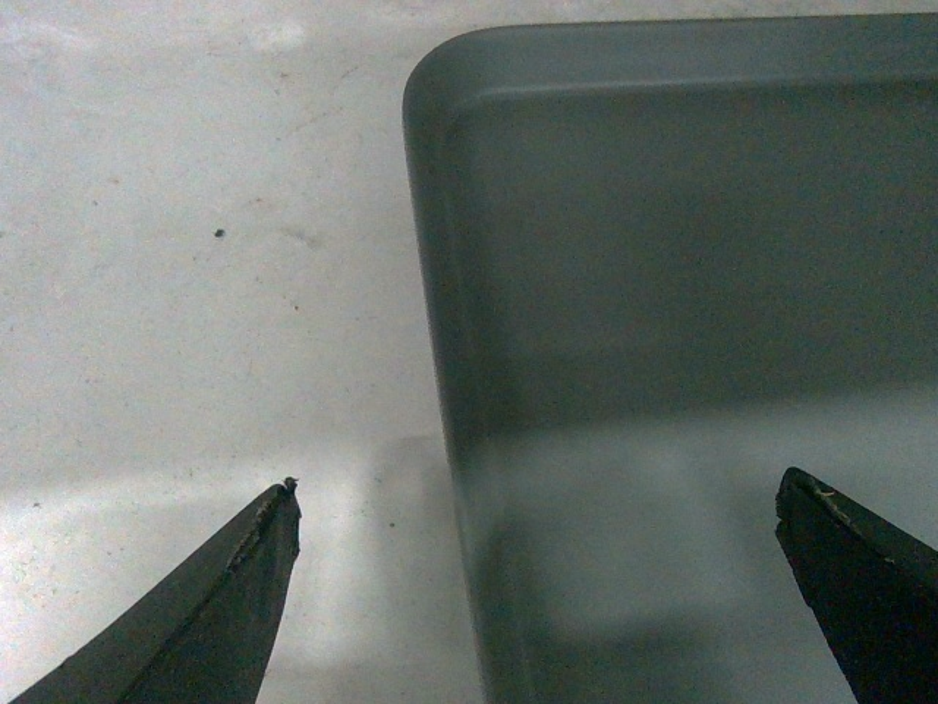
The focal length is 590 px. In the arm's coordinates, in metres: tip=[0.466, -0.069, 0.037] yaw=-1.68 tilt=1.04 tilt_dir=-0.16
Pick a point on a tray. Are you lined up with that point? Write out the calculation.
Tray: pixel (676, 266)
Spot straight below the gripper: (518, 522)
Gap right in the image ≈ 0.045 m
Gap up in the image ≈ 0.066 m
Image right, in the arm's axes = (cos(yaw), sin(yaw)) = (cos(-1.68), sin(-1.68)) = (-0.109, -0.994)
Image up, in the arm's axes = (-sin(yaw), cos(yaw)) = (0.994, -0.109)
Move = gap right × image right + gap up × image up = 0.045 × (-0.109, -0.994) + 0.066 × (0.994, -0.109) = (0.061, -0.052) m
Target = tip + move = (0.466, -0.069) + (0.061, -0.052) = (0.527, -0.121) m
Distance to move = √(0.061² + (-0.052)²) = 0.080 m
Lined up (within 0.02 m)? 0.080 ≥ 0.02, so no
